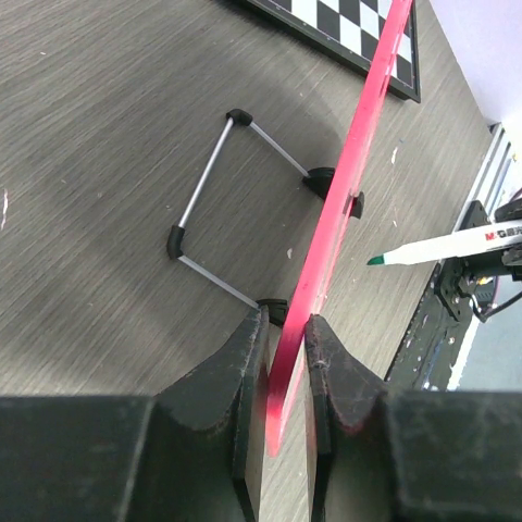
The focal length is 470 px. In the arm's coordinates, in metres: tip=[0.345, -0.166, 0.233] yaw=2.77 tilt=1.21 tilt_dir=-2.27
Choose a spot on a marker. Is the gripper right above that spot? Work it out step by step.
Marker: at (472, 241)
Where the gripper would land: (69, 343)
Error right in the image ≈ 0.070 m
Error up in the image ≈ 0.033 m
Image right, in the arm's axes = (cos(yaw), sin(yaw)) = (cos(2.77), sin(2.77)) = (-0.932, 0.363)
Image up, in the arm's axes = (-sin(yaw), cos(yaw)) = (-0.363, -0.932)
Move = error right × image right + error up × image up = 0.070 × (-0.932, 0.363) + 0.033 × (-0.363, -0.932) = (-0.077, -0.005) m
New position = tip + move = (0.345, -0.166) + (-0.077, -0.005) = (0.268, -0.171) m
Distance to move = √((-0.077)² + (-0.005)²) = 0.077 m
Lined up (within 0.02 m)? 0.077 ≥ 0.02, so no
